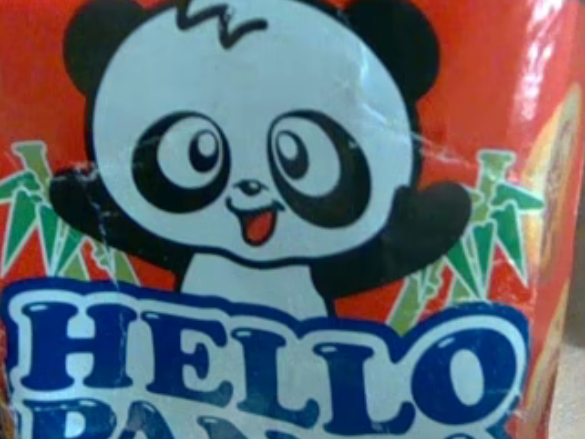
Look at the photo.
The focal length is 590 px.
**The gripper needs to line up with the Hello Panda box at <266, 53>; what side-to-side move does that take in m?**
0.003 to the left

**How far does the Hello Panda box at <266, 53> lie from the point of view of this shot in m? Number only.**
0.049

